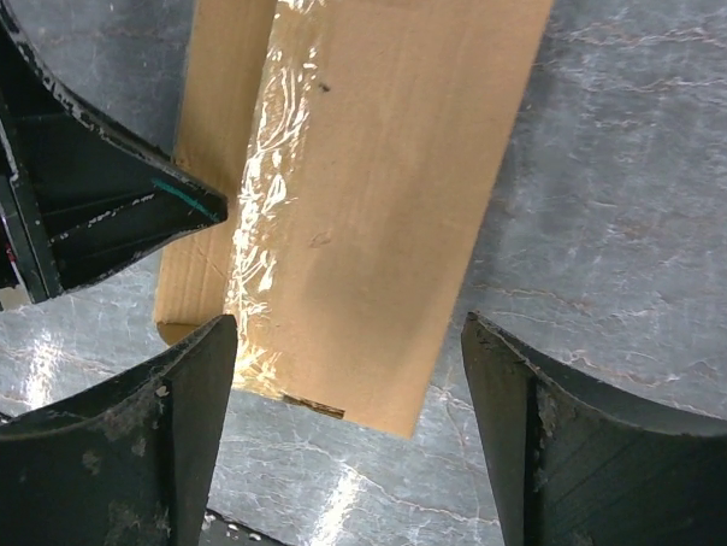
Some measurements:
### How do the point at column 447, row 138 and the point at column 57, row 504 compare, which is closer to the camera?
The point at column 57, row 504

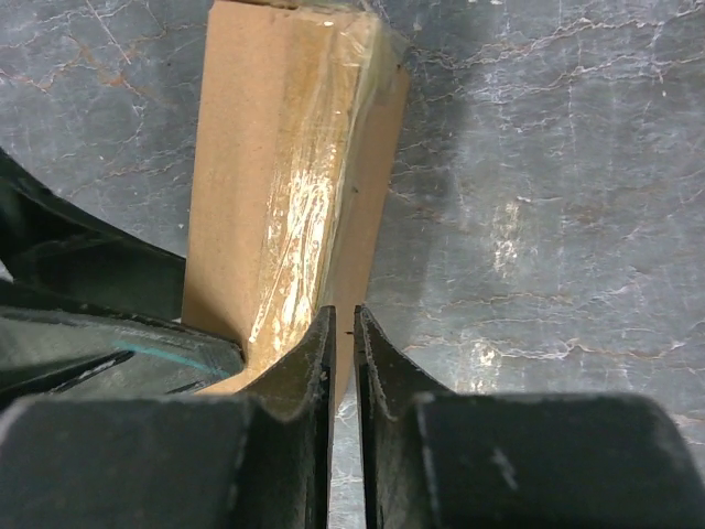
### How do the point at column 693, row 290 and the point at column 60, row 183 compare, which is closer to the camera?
The point at column 693, row 290

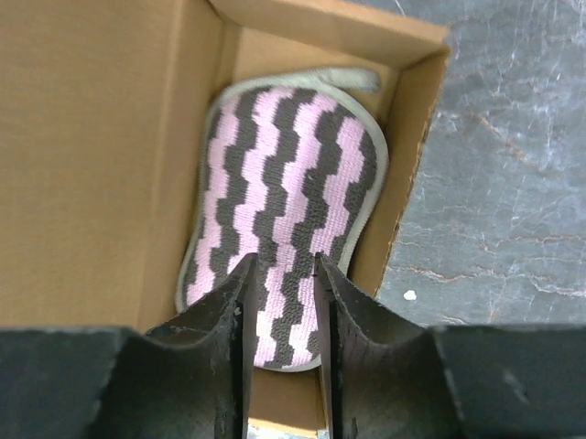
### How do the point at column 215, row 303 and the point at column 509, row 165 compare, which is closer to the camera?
The point at column 215, row 303

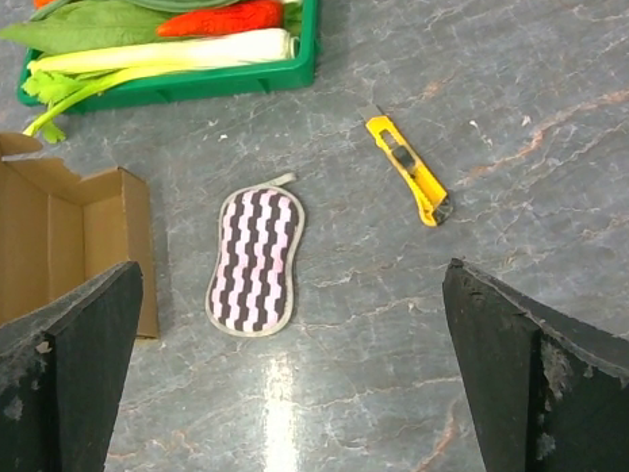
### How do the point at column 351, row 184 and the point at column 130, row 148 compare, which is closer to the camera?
The point at column 351, row 184

